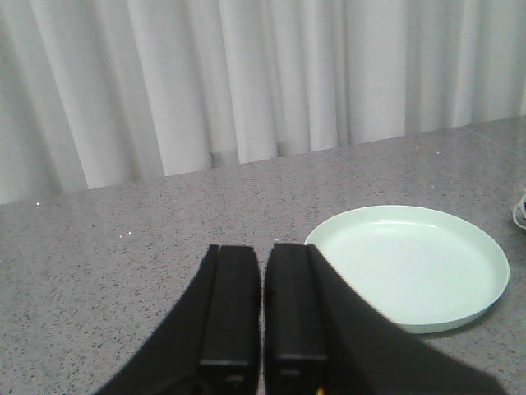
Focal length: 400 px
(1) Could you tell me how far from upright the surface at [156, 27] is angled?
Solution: 1 deg
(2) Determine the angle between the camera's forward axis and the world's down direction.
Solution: 64 deg
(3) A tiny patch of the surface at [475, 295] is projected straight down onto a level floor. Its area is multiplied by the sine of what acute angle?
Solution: 86 deg
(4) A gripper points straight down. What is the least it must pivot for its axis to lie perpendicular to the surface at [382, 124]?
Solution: 89 deg
